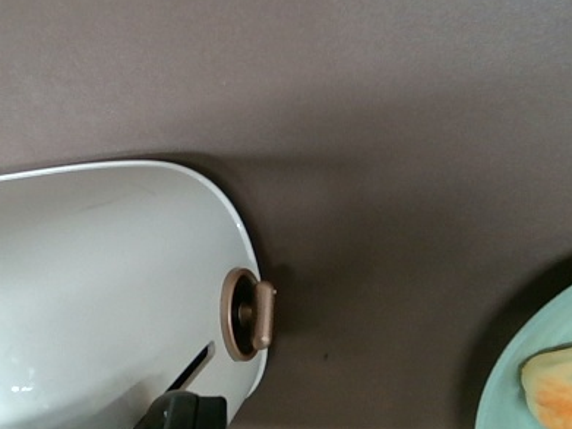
From this vantage point, how far off is the toaster button at column 247, row 315?
=> Looking through the camera, the toaster button at column 247, row 315 is about 239 millimeters away.
Which object has the greater depth, pixel column 571, row 394 or pixel column 313, row 334?
=> Between pixel column 571, row 394 and pixel column 313, row 334, the more distant from the lens is pixel column 313, row 334.
How far off is pixel column 410, row 82 from whoever took this picture?
=> Along the camera's viewing axis, pixel column 410, row 82 is 242 millimeters out.
Of pixel column 543, row 110 and pixel column 44, row 154, which is a longer way from the camera?
=> Of pixel column 543, row 110 and pixel column 44, row 154, the one sitting further away is pixel column 44, row 154.
Where along the depth axis is pixel column 116, row 106, counting from the camera?
=> In camera coordinates, pixel column 116, row 106 has a depth of 281 millimeters.
Looking at this photo, what's the depth of pixel column 189, row 31?
=> Pixel column 189, row 31 sits 261 millimeters from the camera.
